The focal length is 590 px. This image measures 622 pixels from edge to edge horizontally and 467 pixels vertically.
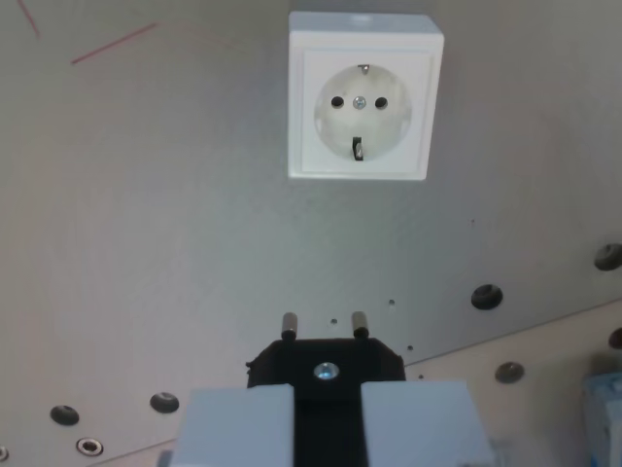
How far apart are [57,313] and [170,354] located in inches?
2.70

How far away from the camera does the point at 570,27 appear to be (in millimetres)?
275

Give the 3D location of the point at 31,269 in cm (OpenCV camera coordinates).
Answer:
(-15.6, 1.3, 33.0)

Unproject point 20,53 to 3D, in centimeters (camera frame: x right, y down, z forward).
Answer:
(-13.6, -9.0, 27.7)

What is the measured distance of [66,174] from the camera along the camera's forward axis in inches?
11.99

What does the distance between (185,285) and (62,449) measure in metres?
0.160

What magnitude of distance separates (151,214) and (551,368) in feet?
0.844

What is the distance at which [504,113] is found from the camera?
29.3 cm

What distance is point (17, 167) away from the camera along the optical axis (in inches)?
11.91

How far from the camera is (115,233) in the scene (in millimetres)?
320

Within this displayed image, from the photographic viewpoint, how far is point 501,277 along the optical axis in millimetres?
337

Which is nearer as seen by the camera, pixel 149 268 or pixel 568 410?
pixel 149 268

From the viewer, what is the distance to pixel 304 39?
228 mm

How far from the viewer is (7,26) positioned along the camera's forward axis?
27.1 cm

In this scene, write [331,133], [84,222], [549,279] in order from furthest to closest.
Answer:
[549,279] > [84,222] > [331,133]

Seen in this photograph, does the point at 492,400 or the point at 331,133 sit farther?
the point at 492,400

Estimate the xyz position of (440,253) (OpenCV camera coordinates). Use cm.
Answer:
(7.1, 0.4, 32.9)

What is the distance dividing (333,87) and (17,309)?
0.229 m

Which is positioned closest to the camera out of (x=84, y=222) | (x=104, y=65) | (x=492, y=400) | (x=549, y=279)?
(x=104, y=65)

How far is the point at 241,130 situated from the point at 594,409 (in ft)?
0.885

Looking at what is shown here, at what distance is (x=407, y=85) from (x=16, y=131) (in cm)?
19.4

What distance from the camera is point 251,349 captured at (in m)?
0.359

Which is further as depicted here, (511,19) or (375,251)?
(375,251)
